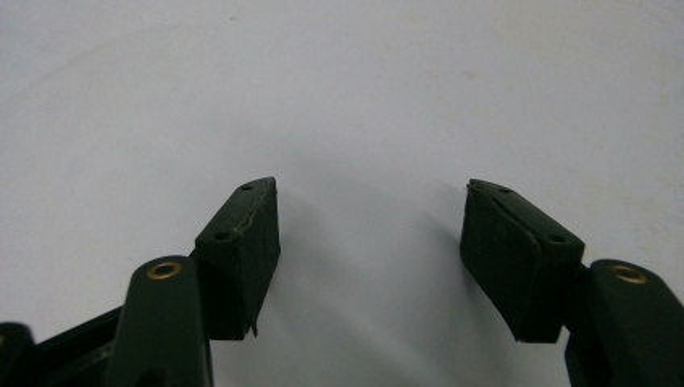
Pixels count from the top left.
Q: Guess how far the spot at <286, 162> is from the lens. (in inches) Reply in plain English.
A: Looks like 4.9 in.
Q: Guess how far the spot at <620, 124> is from the lens. (in inches) Reply in plain English.
A: Looks like 5.3 in.
Q: Guess how far the spot at <79, 173> is from the lens. (in inches) Reply in plain English.
A: Looks like 4.8 in.
Q: Guess how far the spot at <634, 144> is from the lens. (in inches) Reply in plain English.
A: Looks like 5.1 in.
Q: Guess how far the spot at <312, 192> is from the lens. (in inches) Reply in plain English.
A: Looks like 4.7 in.
